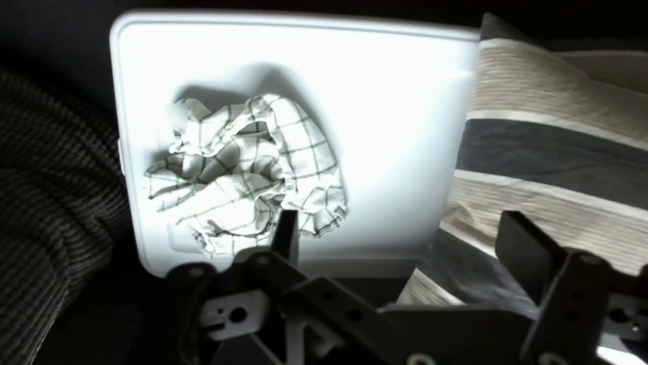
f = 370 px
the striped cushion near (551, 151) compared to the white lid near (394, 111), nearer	the striped cushion
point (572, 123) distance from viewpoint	41.2 centimeters
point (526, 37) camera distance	45.1 centimeters
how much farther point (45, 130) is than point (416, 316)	47.4 centimeters
